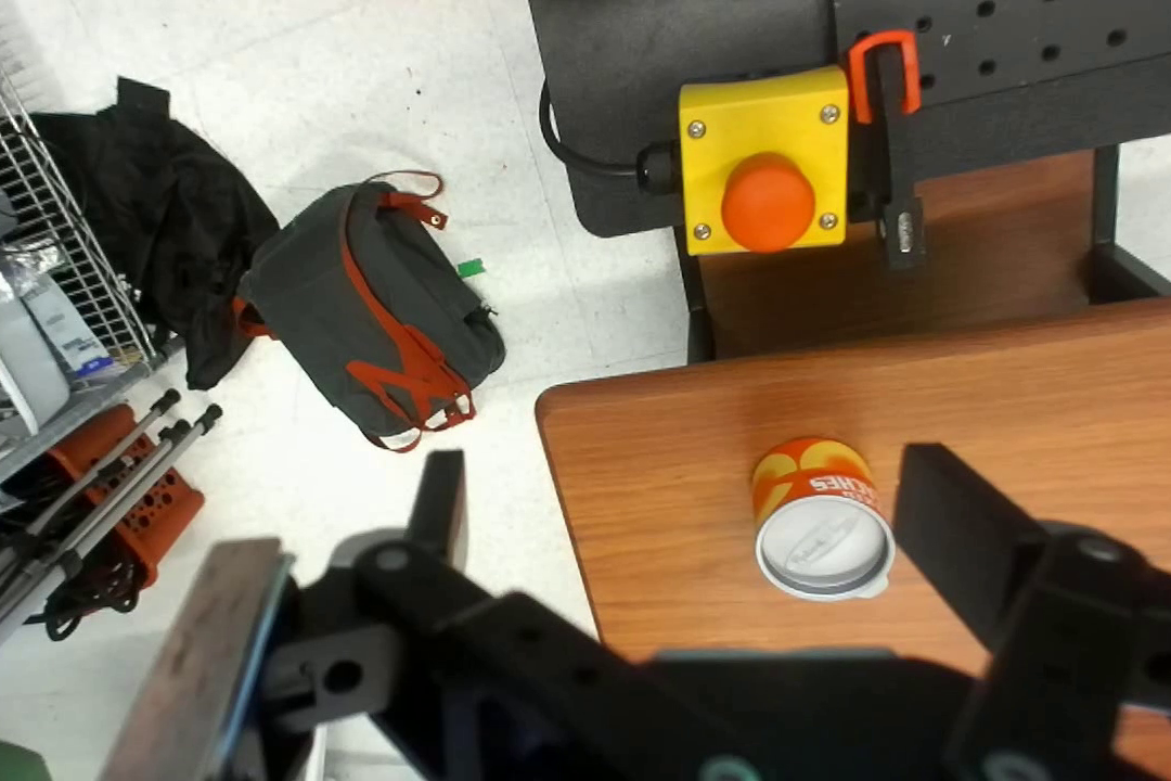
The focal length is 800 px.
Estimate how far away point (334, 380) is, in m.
1.26
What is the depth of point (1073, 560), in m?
0.11
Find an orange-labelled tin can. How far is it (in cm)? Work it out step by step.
Location: (824, 540)
Edge pixels: (819, 439), (826, 600)
Span in the image = √((826 - 819)² + (600 - 439)²) = 161 px
Physical span ≈ 8.6 cm
Distance = focal length · physical span / span in the image = 800 · 8.6 / 161 = 42.7 cm
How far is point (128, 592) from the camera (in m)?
1.50
